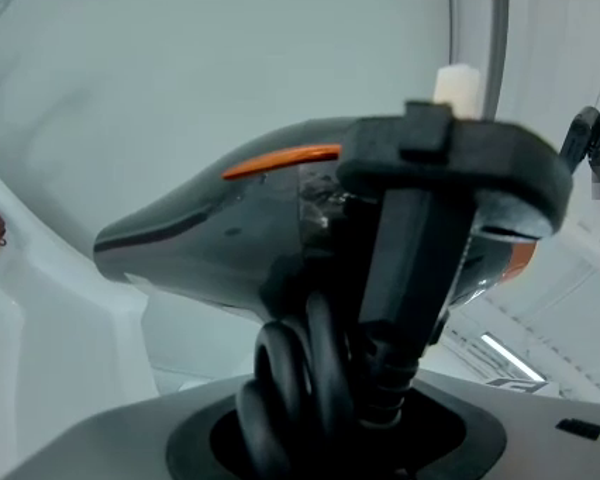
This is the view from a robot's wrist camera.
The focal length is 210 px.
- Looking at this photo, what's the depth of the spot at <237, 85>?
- 50.0 cm
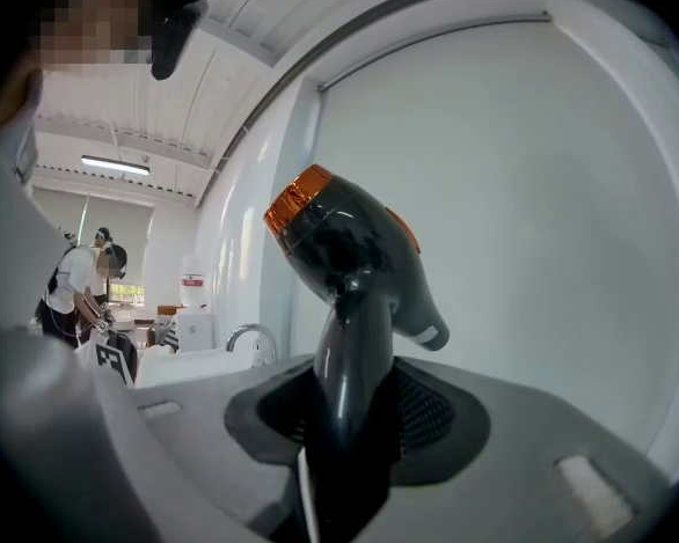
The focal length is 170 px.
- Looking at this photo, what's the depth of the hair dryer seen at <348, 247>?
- 10.4 cm
